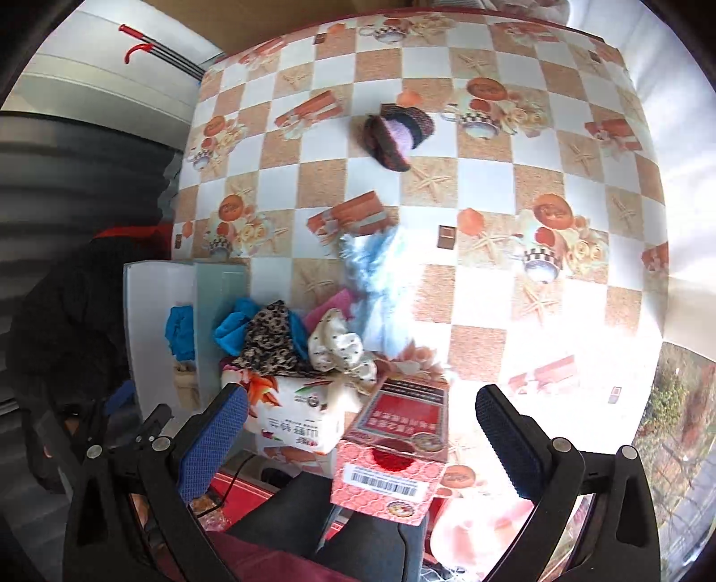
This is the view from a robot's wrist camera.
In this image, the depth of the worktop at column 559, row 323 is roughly 10.1 inches.
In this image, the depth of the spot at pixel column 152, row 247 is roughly 29.0 inches.
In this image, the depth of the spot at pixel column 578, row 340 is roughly 9.8 inches.
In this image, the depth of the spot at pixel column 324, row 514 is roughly 16.4 inches.
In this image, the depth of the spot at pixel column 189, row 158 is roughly 14.7 inches.
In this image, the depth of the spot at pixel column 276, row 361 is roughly 11.0 inches.
